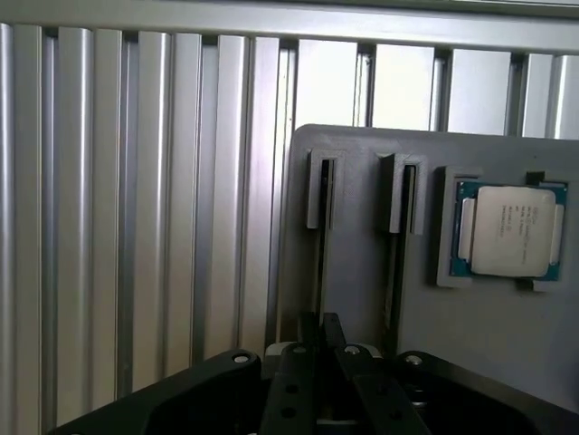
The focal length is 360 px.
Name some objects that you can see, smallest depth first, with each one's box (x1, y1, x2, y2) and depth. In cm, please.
- silver computer processor: [470, 186, 556, 277], 16.5 cm
- gray plastic tray: [280, 125, 579, 411], 17.5 cm

